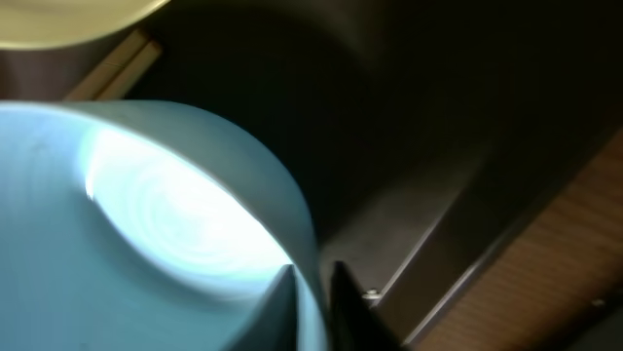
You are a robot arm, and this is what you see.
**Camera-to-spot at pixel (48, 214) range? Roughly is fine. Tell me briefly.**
Roughly 11 centimeters.

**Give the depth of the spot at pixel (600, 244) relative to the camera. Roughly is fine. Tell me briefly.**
The depth is 11 centimeters.

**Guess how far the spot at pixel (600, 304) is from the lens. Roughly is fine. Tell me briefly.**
Depth: 12 centimeters.

